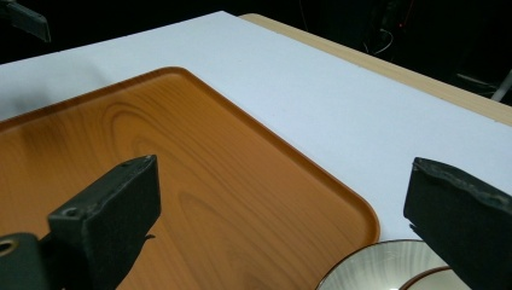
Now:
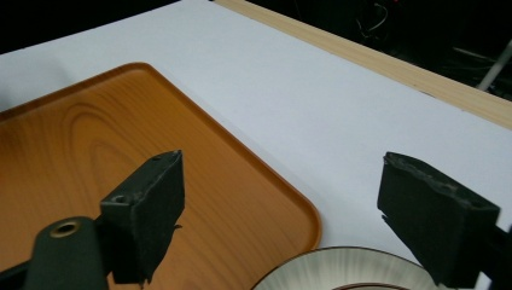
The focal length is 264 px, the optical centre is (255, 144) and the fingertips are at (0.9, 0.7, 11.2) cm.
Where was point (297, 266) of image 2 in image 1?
[364, 258]
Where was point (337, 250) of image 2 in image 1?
[402, 243]
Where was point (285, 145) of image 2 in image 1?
[327, 146]
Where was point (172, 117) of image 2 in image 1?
[211, 118]
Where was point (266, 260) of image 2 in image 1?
[325, 256]
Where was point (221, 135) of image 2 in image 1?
[263, 135]
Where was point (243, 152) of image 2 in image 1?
[288, 152]
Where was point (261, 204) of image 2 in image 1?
[312, 202]
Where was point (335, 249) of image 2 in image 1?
[399, 242]
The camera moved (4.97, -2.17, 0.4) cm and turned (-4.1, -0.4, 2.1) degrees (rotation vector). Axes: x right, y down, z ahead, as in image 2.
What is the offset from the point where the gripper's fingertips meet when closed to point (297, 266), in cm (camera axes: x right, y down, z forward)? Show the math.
In image 1: (364, 258)
Lens distortion: small
Corrected for the turn = (364, 258) rotated by (4.1, 0.4, -2.1) degrees = (367, 233)
Parallax in x = 367 − 297 = 70 px
Pixels from centre = 367 − 255 = 112 px
Depth = (focal length × move right − pixels from centre × move ahead) ÷ parallax = (264 × 4.97 − 112 × 0.4) ÷ 70 = (1312.08 − 44.8) ÷ 70 = 1267.28 ÷ 70 = 18.1 cm
Right of the camera = (x − centre x) × depth ÷ focal length = (297 − 255) × 18.1 ÷ 264 = 2.9 cm
Down from the camera = (y − centre y) × depth ÷ focal length = (266 − 144) × 18.1 ÷ 264 = 8.4 cm
From the fingertips = (right, down, depth) − fingertips = (2.9, 8.4, 18.1) − (0.9, 0.7, 11.2) = (2.0, 7.7, 6.9) cm
If I closed now, would that point be between the fingertips? no
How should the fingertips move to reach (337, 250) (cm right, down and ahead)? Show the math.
In image 1: (402, 243)
Lens distortion: small
Corrected for the turn = (402, 243) rotated by (4.1, 0.4, -2.1) degrees = (404, 217)
Parallax in x = 404 − 337 = 67 px
Pixels from centre = 404 − 255 = 149 px
Depth = (focal length × move right − pixels from centre × move ahead) ÷ parallax = (264 × 4.97 − 149 × 0.4) ÷ 67 = (1312.08 − 59.6) ÷ 67 = 1252.48 ÷ 67 = 18.7 cm
Right of the camera = (x − centre x) × depth ÷ focal length = (337 − 255) × 18.7 ÷ 264 = 5.8 cm
Down from the camera = (y − centre y) × depth ÷ focal length = (250 − 144) × 18.7 ÷ 264 = 7.5 cm
From the fingertips = (right, down, depth) − fingertips = (5.8, 7.5, 18.7) − (0.9, 0.7, 11.2) = (4.9, 6.8, 7.5) cm
If I closed now, would that point be between the fingertips? no
